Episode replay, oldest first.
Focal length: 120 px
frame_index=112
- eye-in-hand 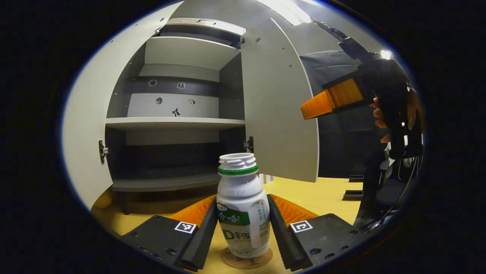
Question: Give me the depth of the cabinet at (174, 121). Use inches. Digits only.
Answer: 11.9

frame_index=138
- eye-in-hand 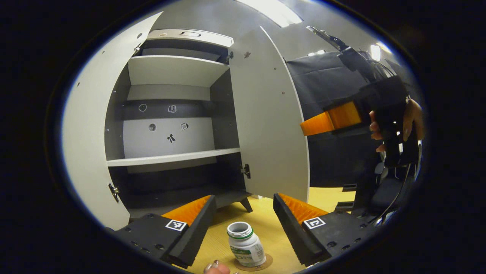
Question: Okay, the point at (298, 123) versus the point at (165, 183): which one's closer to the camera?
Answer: point at (298, 123)

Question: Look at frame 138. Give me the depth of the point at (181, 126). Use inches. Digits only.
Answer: 23.0

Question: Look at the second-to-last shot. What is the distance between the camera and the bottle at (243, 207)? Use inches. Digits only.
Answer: 3.6

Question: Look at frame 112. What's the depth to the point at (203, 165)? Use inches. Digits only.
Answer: 21.6

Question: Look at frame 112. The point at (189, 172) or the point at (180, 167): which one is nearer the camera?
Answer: point at (189, 172)

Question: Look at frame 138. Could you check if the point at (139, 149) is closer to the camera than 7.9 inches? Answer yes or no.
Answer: no

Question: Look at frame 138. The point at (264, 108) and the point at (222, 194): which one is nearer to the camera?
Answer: point at (264, 108)

